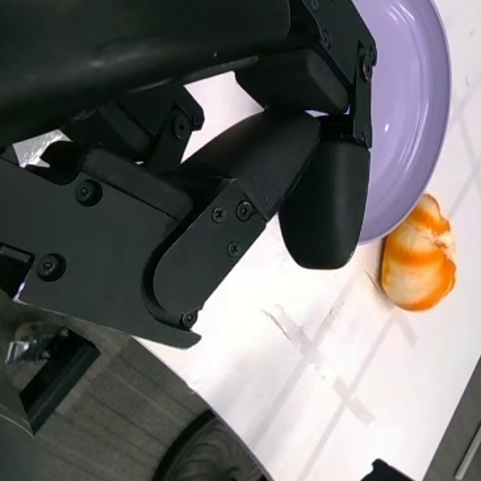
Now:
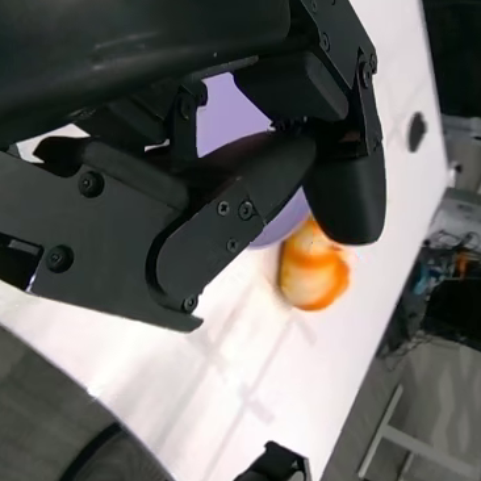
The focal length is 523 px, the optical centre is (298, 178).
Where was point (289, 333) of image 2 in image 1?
[390, 332]
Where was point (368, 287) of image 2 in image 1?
[474, 286]
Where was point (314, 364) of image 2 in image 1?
[416, 366]
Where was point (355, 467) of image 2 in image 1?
[453, 469]
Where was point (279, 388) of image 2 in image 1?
[378, 389]
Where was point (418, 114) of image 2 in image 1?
out of view
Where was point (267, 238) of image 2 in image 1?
[369, 233]
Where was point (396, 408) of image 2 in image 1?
out of view
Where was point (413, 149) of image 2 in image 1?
out of view
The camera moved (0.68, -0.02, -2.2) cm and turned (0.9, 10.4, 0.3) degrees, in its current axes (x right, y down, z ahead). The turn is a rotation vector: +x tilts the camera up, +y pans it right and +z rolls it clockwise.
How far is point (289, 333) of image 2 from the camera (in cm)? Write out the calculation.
Same point in image 1: (390, 332)
Lens distortion: small
Corrected for the turn = (390, 332) rotated by (-0.9, -10.4, -0.3) degrees = (295, 338)
Disparity in x = 295 − 289 = 6 px, too small to triangulate
Depth ≈ 55.4 cm
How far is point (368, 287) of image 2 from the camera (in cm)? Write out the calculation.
Same point in image 1: (474, 286)
Lens distortion: small
Corrected for the turn = (474, 286) rotated by (-0.9, -10.4, -0.3) degrees = (374, 289)
Disparity in x = 374 − 368 = 6 px, too small to triangulate
Depth ≈ 71.5 cm
